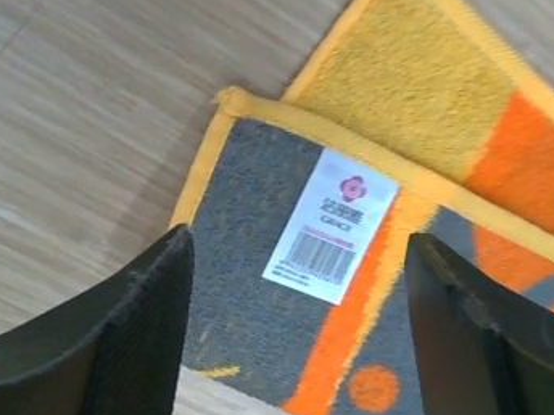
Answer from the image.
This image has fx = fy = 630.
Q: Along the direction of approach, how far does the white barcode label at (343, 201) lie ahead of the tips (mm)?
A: Along where the gripper points, the separation between its tips and the white barcode label at (343, 201) is 48 mm.
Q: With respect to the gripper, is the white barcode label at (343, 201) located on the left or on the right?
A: Relative to my fingers, the white barcode label at (343, 201) is on my right.
